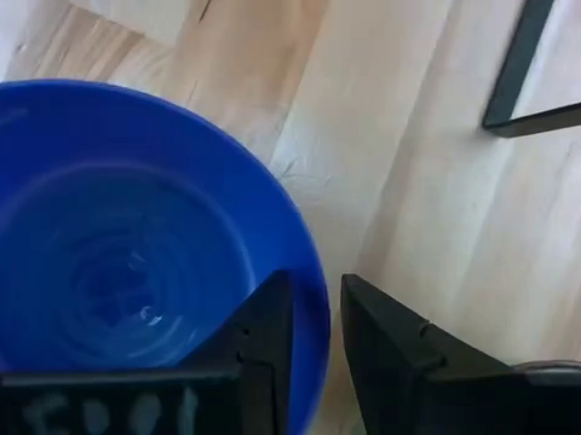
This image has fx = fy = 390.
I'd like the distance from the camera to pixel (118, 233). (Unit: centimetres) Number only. 14.4
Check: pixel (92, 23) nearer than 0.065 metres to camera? no
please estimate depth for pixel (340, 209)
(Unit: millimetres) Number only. 178
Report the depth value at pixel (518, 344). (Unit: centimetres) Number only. 20.3
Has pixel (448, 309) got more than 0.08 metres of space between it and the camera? yes
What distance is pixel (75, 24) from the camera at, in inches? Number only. 5.8
